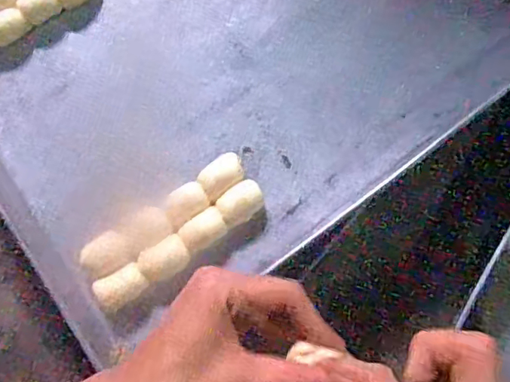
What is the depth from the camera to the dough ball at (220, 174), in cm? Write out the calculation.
Opposite edges: (202, 190), (240, 159)
Real span across the view ≈ 4.4 cm
Span in pixels = √((240 - 202)² + (190 - 159)²) = 49 px
Focal length ≈ 520 px
Distance = focal length · real span / span in pixels = 520 · 4.4 / 49 = 46.7 cm
